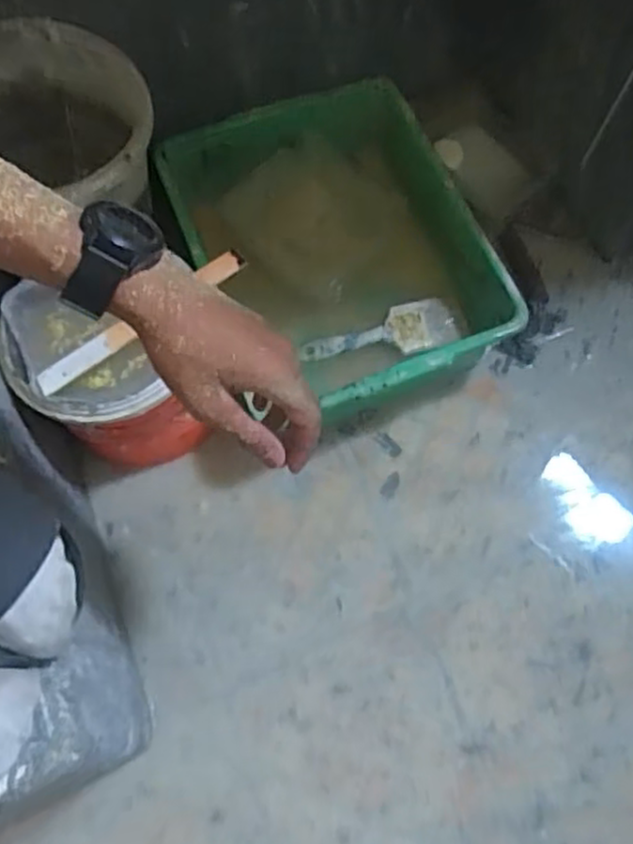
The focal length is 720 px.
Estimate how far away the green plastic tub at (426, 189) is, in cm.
84.6
